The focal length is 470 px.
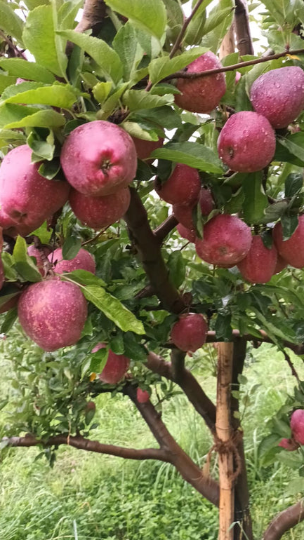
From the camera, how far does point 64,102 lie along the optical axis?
0.41 metres

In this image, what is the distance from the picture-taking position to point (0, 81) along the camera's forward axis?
1.50ft

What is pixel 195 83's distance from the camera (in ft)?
1.56

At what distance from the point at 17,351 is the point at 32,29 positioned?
55.6 inches

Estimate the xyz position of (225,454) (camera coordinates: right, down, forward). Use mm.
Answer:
(198, 493, 1265)

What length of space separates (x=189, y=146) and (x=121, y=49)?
117 millimetres

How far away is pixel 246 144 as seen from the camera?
1.67ft

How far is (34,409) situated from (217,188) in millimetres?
1075

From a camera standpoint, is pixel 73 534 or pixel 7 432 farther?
pixel 73 534

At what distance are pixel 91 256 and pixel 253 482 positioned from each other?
1986mm

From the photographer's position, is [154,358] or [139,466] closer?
[154,358]

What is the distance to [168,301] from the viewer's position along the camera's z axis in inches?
33.8

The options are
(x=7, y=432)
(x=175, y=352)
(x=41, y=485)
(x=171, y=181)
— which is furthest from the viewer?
(x=41, y=485)

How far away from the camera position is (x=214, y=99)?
0.49m

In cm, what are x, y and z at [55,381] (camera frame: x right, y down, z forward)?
(-30, 35, 146)

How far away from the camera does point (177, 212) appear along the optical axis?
0.64 metres

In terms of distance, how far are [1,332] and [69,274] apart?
109mm

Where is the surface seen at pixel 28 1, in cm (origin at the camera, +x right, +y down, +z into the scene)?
(-13, -29, 49)

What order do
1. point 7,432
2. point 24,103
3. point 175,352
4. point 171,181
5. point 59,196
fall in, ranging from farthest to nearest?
point 7,432, point 175,352, point 171,181, point 59,196, point 24,103

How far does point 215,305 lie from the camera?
0.87 metres

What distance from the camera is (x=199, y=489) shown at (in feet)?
5.08

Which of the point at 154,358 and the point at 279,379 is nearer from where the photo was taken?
the point at 154,358

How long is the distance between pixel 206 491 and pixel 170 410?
60.5 inches
